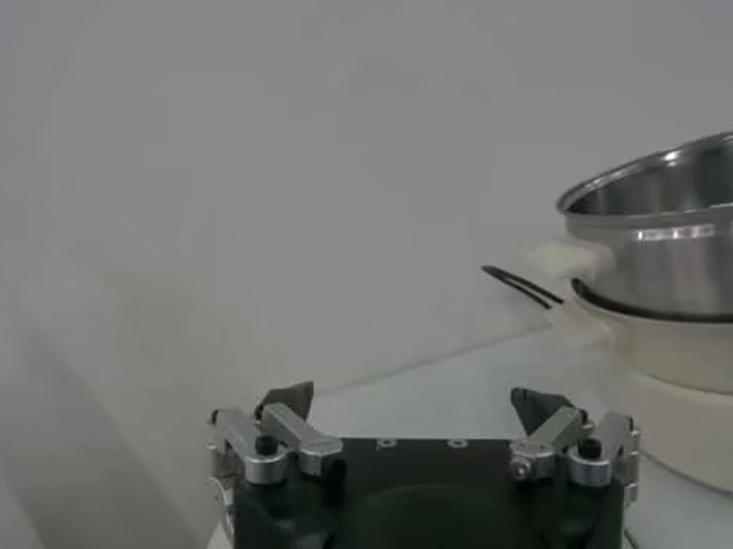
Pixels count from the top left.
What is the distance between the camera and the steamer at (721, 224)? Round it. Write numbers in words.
Twenty-seven centimetres.
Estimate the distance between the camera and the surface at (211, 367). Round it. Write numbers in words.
Seventy-two centimetres.
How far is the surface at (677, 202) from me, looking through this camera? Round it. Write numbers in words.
Forty-nine centimetres.
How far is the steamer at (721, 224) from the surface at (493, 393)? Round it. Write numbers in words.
Thirty-six centimetres.
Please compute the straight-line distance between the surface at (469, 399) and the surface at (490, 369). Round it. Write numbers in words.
Seven centimetres.
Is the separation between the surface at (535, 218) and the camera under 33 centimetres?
No.
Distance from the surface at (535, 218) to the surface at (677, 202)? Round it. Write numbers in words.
Twenty centimetres.
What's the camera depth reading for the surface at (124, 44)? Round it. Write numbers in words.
Sixty-three centimetres.
